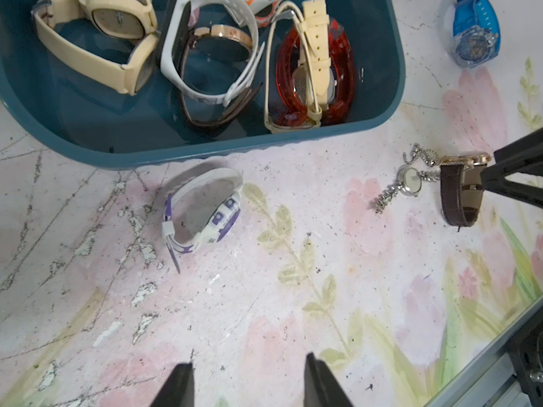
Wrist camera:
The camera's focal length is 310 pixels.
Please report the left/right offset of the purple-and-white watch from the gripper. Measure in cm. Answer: I'd say 1.6 cm to the left.
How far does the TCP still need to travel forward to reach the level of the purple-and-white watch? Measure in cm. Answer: Close to 10.8 cm.
